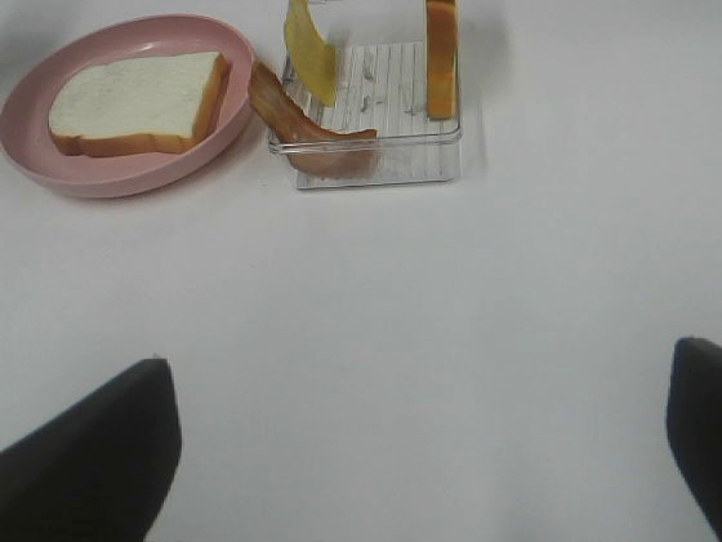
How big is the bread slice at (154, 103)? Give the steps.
True span ~ 13.1 cm
Endpoints: (52, 108), (218, 101)
Span in the image = sqrt((218 - 52)**2 + (108 - 101)**2) = 166 px
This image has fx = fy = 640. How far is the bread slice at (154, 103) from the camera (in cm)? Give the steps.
Depth = focal length * true span / span in the image = 640 * 13.1 / 166 = 50.5 cm
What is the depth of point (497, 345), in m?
0.378
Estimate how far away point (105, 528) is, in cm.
9.4
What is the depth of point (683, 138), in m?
0.467
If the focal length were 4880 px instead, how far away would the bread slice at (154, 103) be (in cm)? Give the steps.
Depth = focal length * true span / span in the image = 4880 * 13.1 / 166 = 385.1 cm
